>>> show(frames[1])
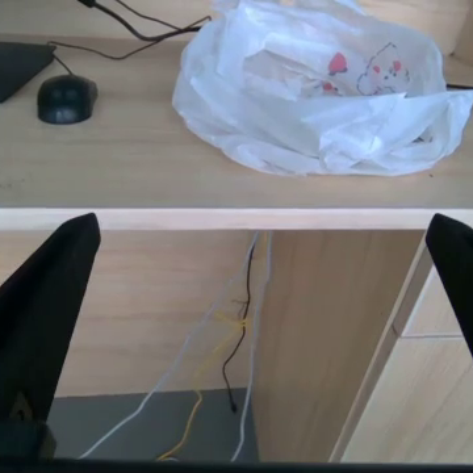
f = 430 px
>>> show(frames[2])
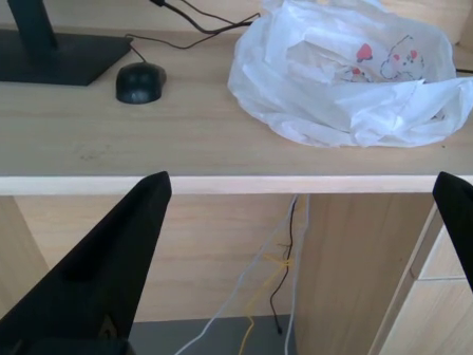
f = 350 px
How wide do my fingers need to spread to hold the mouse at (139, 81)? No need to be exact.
5 centimetres.
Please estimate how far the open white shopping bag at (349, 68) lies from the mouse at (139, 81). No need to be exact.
30 centimetres.
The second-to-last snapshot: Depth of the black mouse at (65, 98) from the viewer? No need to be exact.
41 centimetres.
